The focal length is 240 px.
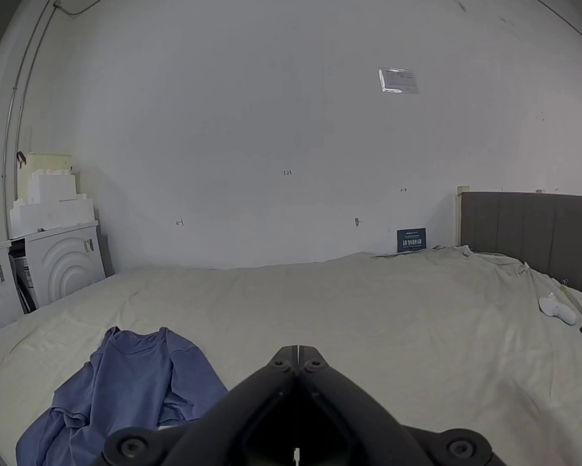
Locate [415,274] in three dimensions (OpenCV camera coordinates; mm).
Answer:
(456, 149, 795)

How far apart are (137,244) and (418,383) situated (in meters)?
1.570

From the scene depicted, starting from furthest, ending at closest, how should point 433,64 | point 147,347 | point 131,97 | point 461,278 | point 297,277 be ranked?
point 131,97 → point 433,64 → point 297,277 → point 461,278 → point 147,347

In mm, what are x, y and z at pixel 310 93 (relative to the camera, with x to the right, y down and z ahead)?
(96, -745, 1141)

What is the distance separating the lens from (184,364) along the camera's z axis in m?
0.391

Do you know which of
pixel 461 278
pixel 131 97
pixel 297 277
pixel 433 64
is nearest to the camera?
pixel 461 278

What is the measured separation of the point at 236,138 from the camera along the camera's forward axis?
1.201 metres

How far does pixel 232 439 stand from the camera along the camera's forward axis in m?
0.047

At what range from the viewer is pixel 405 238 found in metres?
1.203

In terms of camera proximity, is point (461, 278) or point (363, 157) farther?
point (363, 157)

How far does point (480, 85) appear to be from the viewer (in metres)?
1.021

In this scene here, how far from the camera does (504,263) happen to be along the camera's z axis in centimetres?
66.0

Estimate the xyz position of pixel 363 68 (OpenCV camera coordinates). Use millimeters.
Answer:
(394, -914, 1095)

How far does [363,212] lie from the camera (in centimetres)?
120.6

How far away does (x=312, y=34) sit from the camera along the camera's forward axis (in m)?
1.080

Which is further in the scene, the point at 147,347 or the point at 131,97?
the point at 131,97

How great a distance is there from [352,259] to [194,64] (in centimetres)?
143.8

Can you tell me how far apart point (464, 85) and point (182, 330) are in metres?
1.849

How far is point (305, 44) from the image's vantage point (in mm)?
1093

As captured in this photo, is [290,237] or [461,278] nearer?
[461,278]

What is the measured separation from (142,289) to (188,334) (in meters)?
0.526

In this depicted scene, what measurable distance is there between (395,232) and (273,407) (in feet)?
4.172

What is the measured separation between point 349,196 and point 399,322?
2.617ft
